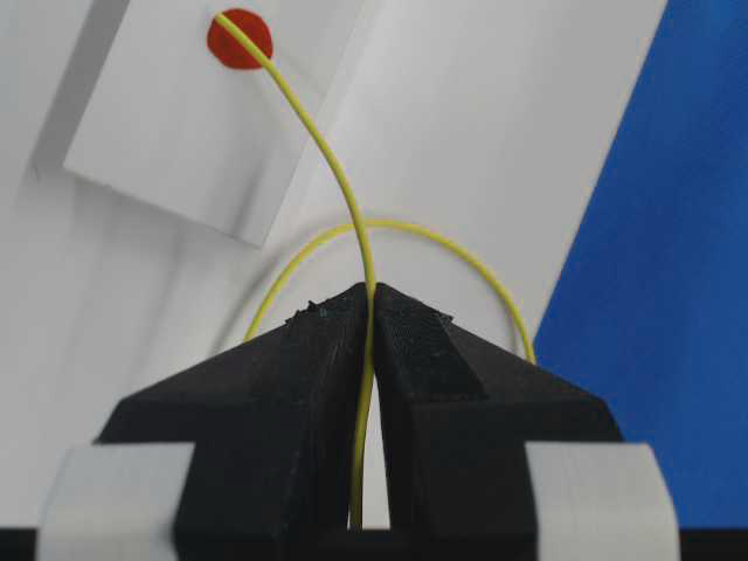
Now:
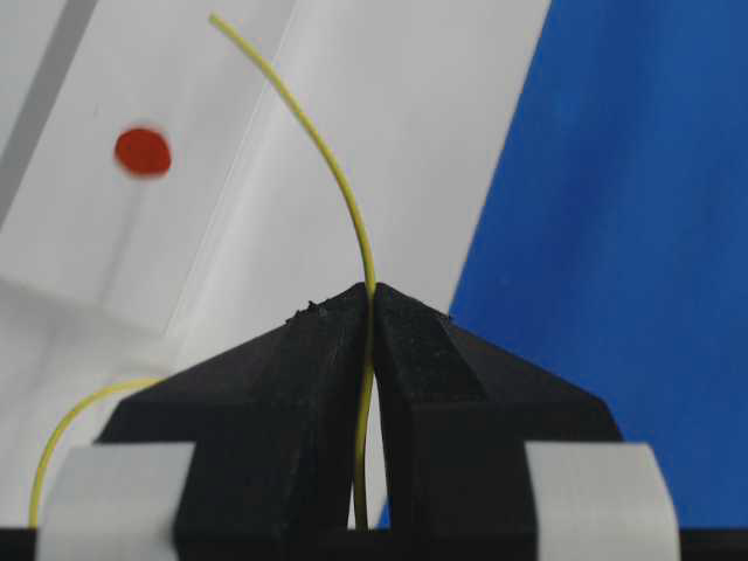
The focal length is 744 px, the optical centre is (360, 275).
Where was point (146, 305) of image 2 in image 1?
[244, 216]
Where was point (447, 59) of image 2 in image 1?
out of view
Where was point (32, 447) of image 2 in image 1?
[116, 370]
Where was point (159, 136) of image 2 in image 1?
[259, 17]
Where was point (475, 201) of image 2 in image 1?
[613, 106]
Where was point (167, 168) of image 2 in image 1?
[270, 56]
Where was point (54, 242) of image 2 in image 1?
[141, 141]
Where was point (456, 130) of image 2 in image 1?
[595, 20]
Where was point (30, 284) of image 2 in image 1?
[116, 189]
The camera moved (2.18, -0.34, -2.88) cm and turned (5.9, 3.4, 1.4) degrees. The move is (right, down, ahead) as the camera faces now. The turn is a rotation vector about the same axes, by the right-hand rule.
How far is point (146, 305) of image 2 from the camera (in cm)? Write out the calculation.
Same point in image 1: (244, 216)
Lens distortion: small
Without the rotation = (244, 216) rotated by (-5.9, -3.4, -1.4) degrees = (198, 296)
Disparity in x = 198 - 146 = 52 px
Pixels from centre = 198 - 360 = -162 px
Depth = (focal length * move right - pixels from centre * move ahead) / disparity = (744 * 2.18 - (-162) * (-2.88)) / 52 = (1621.92 - 466.56) / 52 = 1155.36 / 52 = 22.2 cm
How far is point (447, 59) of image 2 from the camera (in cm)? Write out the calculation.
Same point in image 1: out of view, so can't triangulate
Estimated depth: about 26.3 cm
